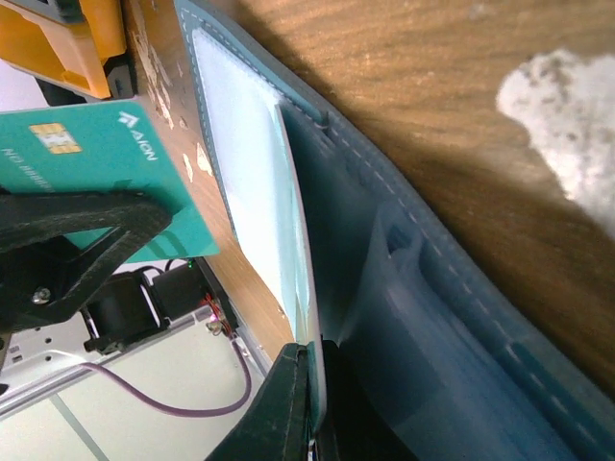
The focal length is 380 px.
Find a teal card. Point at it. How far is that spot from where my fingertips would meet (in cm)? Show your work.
Where the fingertips would meet: at (310, 361), depth: about 9.6 cm
Teal card: at (101, 146), depth: about 10.5 cm
Ahead = object depth - fingertip depth = 10.5 - 9.6 = 0.9 cm
Right of the fingertips: about -5.9 cm
Down from the fingertips: about -5.7 cm
Total distance = sqrt(ahead^2 + right^2 + down^2) = sqrt(0.9^2 + (-5.9)^2 + (-5.7)^2) = 8.3 cm
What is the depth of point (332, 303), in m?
0.09
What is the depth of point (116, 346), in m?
0.42
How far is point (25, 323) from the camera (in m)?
0.15
